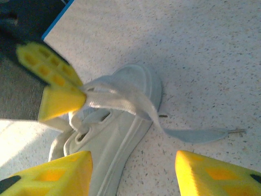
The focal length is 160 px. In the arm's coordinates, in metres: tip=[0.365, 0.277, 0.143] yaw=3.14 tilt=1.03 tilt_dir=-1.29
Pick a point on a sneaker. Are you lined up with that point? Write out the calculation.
Sneaker: pixel (118, 130)
Spot straight below the gripper: (178, 173)
Error right in the picture ≈ -0.057 m
Error up in the picture ≈ 0.048 m
Picture right, in the arm's axes = (cos(yaw), sin(yaw)) = (cos(3.14), sin(3.14)) = (-1.000, 0.002)
Picture up, in the arm's axes = (-sin(yaw), cos(yaw)) = (-0.002, -1.000)
Move = error right · picture right + error up · picture up = -0.057 · (-1.000, 0.002) + 0.048 · (-0.002, -1.000) = (0.057, -0.048) m
Goal = tip + move = (0.365, 0.277) + (0.057, -0.048) = (0.422, 0.229) m
Distance to move = √(0.057² + (-0.048)²) = 0.075 m
Lined up (within 0.02 m)? 0.075 ≥ 0.02, so no
